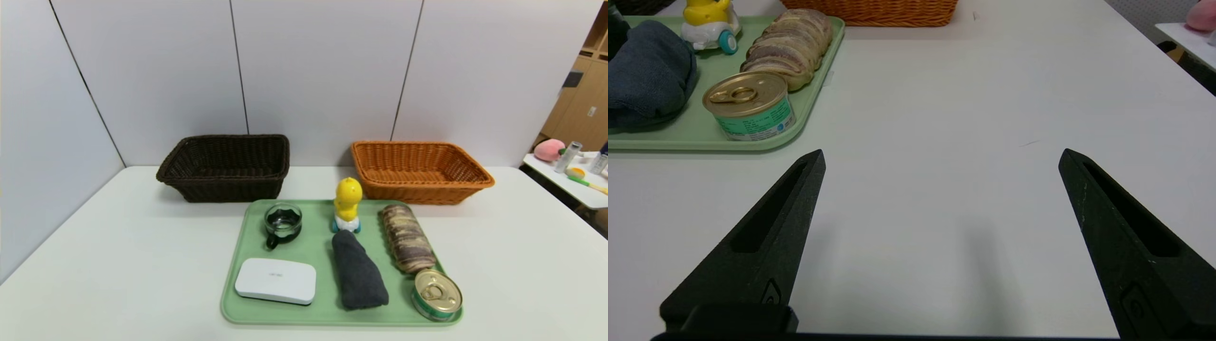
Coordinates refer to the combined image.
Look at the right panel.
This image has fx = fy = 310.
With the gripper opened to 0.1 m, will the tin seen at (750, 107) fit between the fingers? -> Yes.
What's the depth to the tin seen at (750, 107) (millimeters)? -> Its depth is about 238 mm.
